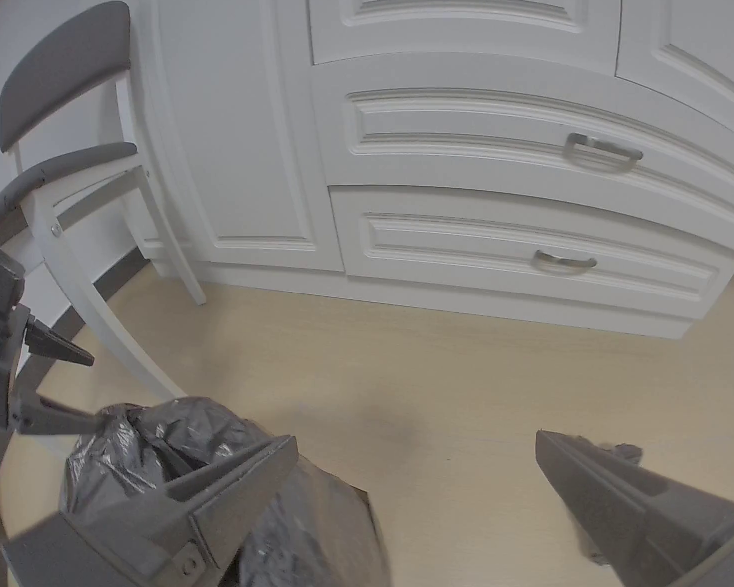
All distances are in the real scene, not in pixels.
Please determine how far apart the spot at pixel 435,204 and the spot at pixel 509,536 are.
about 47.2 centimetres
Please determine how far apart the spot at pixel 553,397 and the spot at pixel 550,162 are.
about 36.0 centimetres
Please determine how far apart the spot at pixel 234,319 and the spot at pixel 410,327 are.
about 41.8 centimetres
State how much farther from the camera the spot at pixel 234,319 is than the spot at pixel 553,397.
about 26.6 centimetres
